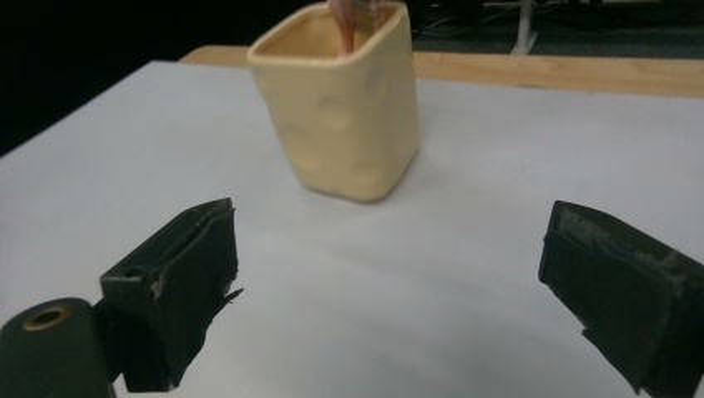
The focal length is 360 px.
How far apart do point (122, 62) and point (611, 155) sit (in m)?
1.366

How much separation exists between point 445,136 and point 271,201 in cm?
15.0

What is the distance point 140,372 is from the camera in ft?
0.209

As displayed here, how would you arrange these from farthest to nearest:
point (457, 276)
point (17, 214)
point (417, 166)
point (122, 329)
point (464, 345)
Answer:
point (17, 214), point (417, 166), point (457, 276), point (464, 345), point (122, 329)

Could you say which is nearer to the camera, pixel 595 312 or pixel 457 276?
pixel 595 312

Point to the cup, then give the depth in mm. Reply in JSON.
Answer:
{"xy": [346, 106], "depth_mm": 198}

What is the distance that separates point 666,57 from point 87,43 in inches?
78.01

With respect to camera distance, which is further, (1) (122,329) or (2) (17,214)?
(2) (17,214)

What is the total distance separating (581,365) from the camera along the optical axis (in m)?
0.164

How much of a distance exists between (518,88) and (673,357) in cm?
30.6

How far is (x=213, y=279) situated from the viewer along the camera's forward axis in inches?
3.13

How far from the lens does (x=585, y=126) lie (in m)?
0.270

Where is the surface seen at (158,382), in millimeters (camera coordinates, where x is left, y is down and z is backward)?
(35, 33, -64)

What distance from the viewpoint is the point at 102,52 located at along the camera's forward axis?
43.49 inches

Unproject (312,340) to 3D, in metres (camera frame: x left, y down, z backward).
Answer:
(0.021, 0.079, -0.199)

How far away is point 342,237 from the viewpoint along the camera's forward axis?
0.244 meters

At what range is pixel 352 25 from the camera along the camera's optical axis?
9.31 inches

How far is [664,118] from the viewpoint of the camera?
10.16 inches
